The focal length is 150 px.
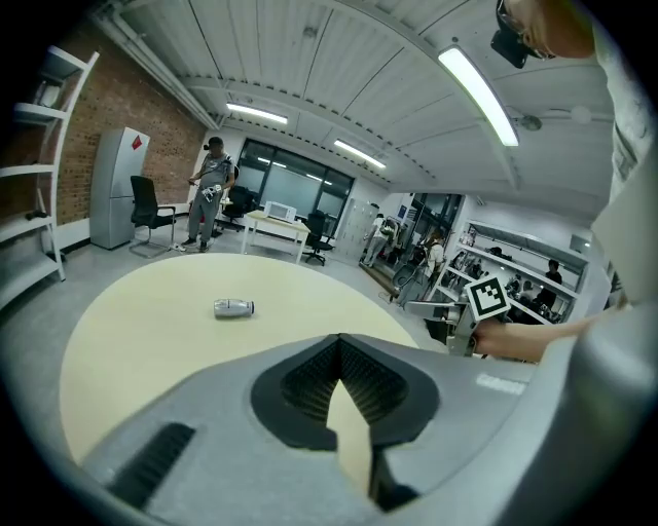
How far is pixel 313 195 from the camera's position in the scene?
4.585m

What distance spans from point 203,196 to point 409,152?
366.7 centimetres

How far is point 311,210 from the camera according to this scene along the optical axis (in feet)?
15.448

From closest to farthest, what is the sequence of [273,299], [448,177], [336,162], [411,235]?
1. [273,299]
2. [448,177]
3. [336,162]
4. [411,235]

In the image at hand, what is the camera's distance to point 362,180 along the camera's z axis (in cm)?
460.4

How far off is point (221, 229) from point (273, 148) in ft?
8.942

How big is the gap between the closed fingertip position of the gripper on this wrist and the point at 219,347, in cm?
31.0

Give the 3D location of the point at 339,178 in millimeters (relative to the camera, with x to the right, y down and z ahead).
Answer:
(212, -2654, 4605)

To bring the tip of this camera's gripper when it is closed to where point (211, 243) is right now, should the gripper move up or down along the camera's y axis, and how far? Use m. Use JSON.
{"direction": "up", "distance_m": 0.364}

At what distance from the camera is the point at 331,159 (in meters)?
4.055

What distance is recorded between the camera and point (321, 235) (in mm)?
3486

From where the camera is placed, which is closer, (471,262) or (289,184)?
(471,262)

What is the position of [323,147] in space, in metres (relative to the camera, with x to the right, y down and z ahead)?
(-0.272, -3.188, 3.771)

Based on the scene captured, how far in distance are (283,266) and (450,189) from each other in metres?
3.852

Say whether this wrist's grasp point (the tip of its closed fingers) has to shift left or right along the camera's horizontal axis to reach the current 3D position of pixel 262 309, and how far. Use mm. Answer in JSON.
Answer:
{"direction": "left", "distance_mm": 213}

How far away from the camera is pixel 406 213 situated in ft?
16.800

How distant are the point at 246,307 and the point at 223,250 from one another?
8.428 feet

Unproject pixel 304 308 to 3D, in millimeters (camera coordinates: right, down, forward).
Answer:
(-94, 158, 500)

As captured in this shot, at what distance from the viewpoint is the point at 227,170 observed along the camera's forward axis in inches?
69.32

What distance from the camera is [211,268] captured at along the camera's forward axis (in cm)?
49.3

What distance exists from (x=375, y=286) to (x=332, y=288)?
9.358ft

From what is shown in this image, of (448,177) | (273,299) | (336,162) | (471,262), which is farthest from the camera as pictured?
(336,162)

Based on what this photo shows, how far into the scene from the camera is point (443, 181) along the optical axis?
2.917m

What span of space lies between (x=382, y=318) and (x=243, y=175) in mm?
4961

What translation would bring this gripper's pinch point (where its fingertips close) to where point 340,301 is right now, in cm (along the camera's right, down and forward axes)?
(2.4, 11.4, 52.5)

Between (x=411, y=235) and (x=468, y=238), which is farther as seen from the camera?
(x=411, y=235)

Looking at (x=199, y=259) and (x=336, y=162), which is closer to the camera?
(x=199, y=259)
